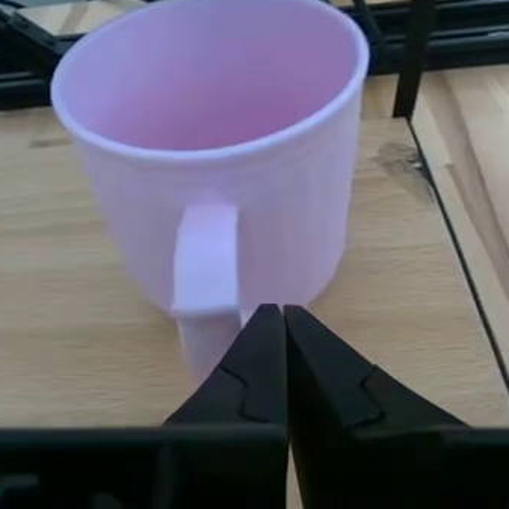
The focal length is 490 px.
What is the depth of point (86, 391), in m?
0.17
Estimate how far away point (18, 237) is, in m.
0.23
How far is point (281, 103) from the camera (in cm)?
17.4
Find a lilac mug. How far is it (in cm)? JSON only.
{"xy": [207, 88], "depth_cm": 17.7}
